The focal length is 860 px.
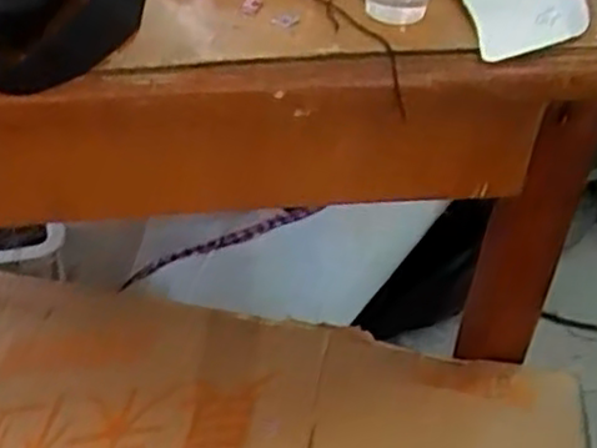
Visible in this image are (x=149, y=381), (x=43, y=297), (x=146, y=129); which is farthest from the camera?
(x=43, y=297)

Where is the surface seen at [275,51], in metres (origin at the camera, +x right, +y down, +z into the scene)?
(-0.013, -0.097, 0.487)

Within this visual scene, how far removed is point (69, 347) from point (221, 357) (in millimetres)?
118

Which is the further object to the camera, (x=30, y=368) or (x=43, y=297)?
(x=43, y=297)

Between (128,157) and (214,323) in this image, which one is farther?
(214,323)

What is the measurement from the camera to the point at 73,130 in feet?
1.560

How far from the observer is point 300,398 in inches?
25.43

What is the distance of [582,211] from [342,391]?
69.5 cm

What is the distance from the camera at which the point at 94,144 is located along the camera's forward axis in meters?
0.484

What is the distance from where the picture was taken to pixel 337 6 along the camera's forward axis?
515mm

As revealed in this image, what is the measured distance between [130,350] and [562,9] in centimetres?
39.0

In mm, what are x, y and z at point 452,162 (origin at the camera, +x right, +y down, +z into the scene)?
(96, -38, 545)

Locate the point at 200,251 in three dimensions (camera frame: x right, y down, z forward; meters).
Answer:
(-0.117, 0.033, 1.020)

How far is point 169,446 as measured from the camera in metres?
0.603

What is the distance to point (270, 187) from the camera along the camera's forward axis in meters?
0.525

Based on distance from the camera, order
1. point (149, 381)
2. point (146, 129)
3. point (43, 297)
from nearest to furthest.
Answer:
point (146, 129) < point (149, 381) < point (43, 297)

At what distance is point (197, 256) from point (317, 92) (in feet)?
1.814

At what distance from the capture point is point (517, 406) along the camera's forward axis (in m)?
0.650

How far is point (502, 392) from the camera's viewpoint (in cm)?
66.1

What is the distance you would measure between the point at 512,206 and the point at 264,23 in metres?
0.230

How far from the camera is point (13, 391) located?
2.052ft

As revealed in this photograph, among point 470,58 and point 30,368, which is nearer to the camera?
point 470,58

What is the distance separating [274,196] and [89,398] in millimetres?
221
